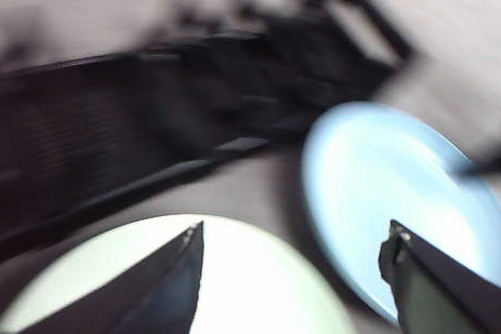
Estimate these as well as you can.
<question>Against the blue plate at pixel column 396, row 183, is the blurred rack at pixel column 159, row 118 positioned right or left in this shot?</question>
<answer>left</answer>
<question>To get to the green plate at pixel column 267, row 312, must the blue plate at pixel column 396, row 183 move right or left in the picture?</question>
<answer>left</answer>
<question>Is the blue plate at pixel column 396, row 183 down or up from the green plate at pixel column 267, row 312, going by the image?</question>
<answer>up</answer>
<question>Moving the green plate at pixel column 267, row 312 toward the blurred rack at pixel column 159, row 118: up or down, as seen in the picture?</question>
<answer>up</answer>
